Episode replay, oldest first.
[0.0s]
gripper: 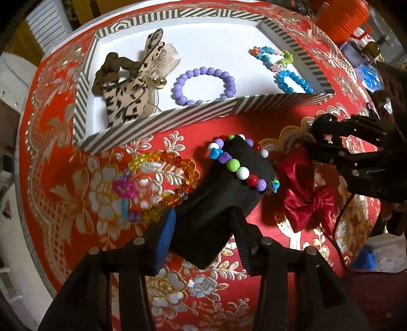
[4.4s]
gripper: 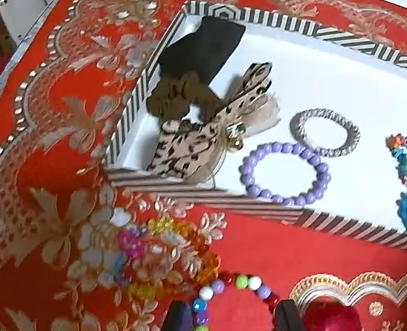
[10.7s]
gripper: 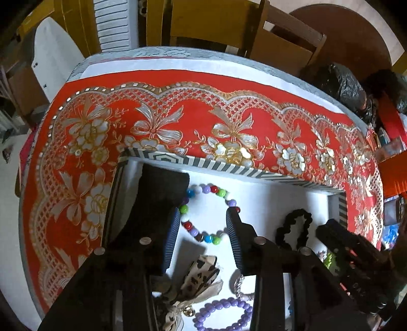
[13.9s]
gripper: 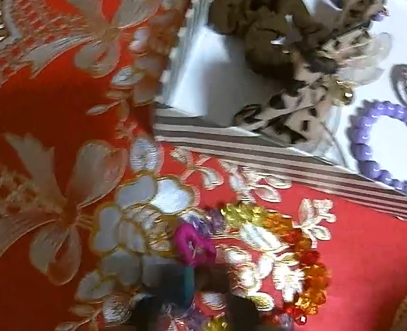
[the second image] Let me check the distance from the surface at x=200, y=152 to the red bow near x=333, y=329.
approximately 158 millimeters
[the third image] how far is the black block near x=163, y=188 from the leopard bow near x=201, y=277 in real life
approximately 89 millimeters
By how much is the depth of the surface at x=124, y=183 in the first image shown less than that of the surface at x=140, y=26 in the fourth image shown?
34 millimeters
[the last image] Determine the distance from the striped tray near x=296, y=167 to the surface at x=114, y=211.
approximately 81 millimeters
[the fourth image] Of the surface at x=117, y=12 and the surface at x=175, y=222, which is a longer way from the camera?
the surface at x=117, y=12
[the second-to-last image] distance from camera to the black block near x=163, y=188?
approximately 141 millimeters
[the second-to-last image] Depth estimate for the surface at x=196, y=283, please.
approximately 114 millimeters
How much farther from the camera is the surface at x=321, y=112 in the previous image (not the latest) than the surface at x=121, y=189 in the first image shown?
169 millimeters
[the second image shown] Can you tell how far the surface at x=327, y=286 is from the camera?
approximately 221 millimeters
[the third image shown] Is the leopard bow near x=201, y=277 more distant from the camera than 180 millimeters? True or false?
false
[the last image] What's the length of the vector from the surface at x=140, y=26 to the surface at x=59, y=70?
approximately 53 millimeters
